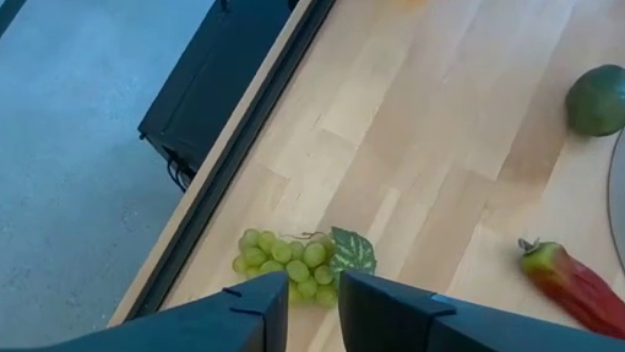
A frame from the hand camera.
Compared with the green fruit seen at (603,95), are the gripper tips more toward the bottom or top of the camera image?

Bottom.

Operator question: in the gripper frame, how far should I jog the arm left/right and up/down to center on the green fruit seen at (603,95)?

30.4 cm to the right, 4.0 cm up.

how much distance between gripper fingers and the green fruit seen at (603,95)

43.3 cm.

